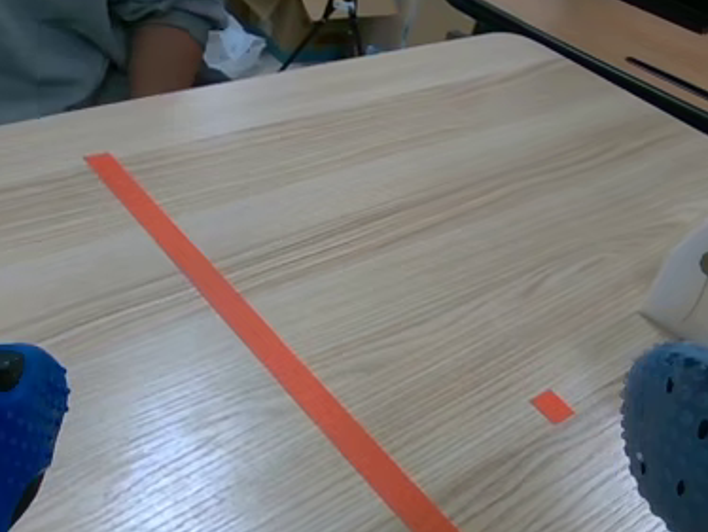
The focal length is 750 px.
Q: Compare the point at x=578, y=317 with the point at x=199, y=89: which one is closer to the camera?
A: The point at x=578, y=317
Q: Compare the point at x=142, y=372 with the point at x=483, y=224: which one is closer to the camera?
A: The point at x=142, y=372
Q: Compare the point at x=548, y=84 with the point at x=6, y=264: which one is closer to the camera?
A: The point at x=6, y=264
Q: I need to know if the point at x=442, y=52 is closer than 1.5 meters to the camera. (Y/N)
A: Y
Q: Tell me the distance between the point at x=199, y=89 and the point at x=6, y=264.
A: Around 0.260 meters
